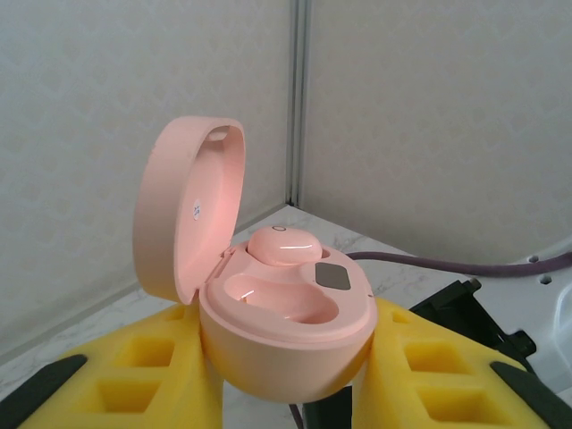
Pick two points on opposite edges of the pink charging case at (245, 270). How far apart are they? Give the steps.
Actual size: about 5.6 cm
Edge pixels: (150, 157), (342, 386)
Size in pixels = sqrt((342 - 150)^2 + (386 - 157)^2) = 299 px
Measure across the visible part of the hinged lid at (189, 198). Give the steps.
Actual size: about 3.6 cm
Edge pixels: (166, 297), (208, 118)
Size in pixels = sqrt((208 - 166)^2 + (297 - 118)^2) = 184 px
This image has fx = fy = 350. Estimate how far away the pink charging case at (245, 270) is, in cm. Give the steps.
Depth = focal length * actual size / size in pixels = 350 * 5.6 / 299 = 6.6 cm
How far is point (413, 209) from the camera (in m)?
0.800
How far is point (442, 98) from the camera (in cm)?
67.8
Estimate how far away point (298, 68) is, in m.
0.827
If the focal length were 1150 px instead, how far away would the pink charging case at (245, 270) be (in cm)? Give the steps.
Depth = focal length * actual size / size in pixels = 1150 * 5.6 / 299 = 21.5 cm
